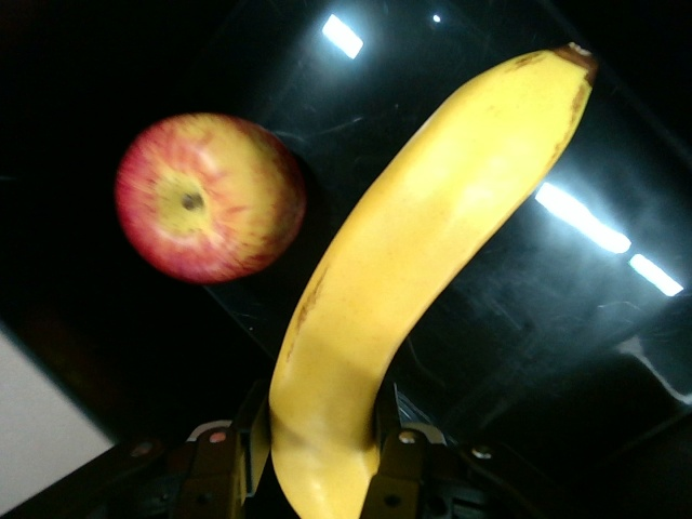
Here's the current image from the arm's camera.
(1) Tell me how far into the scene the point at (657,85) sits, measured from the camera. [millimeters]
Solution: 169 millimeters
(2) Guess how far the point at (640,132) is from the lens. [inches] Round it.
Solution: 7 inches
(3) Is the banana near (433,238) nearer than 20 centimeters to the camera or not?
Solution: yes
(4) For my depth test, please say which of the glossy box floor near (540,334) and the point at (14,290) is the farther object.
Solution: the glossy box floor near (540,334)
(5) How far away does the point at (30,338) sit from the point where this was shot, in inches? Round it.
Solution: 6 inches
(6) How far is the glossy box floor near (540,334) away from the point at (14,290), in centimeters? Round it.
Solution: 23 centimeters
